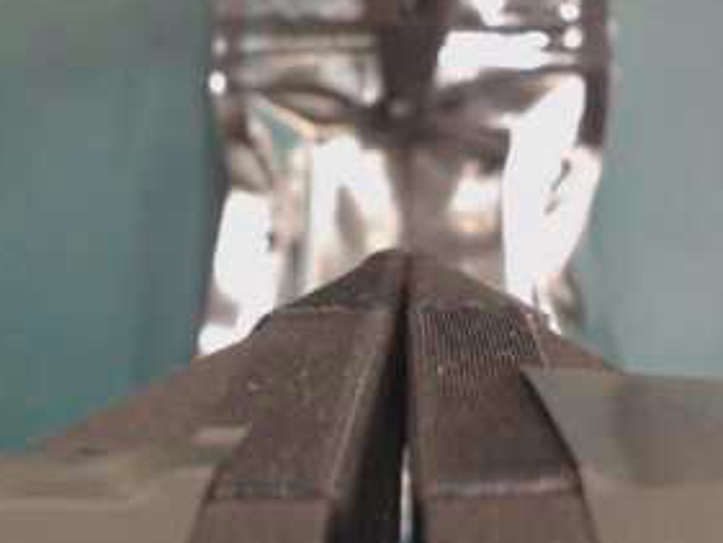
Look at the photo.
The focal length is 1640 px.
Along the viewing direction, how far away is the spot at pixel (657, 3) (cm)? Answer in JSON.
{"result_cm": 40.6}
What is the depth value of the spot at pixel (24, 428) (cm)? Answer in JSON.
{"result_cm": 33.5}
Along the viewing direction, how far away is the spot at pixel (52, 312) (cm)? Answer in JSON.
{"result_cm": 35.3}
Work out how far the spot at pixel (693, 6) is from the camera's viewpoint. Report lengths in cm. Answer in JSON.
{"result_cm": 40.5}
